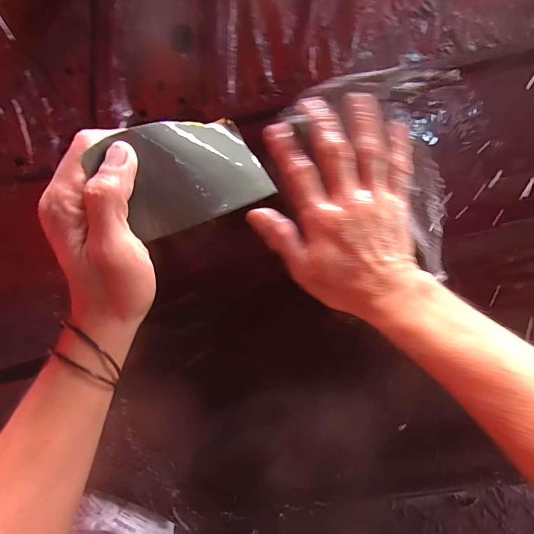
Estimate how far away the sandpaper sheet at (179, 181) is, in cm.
22.5
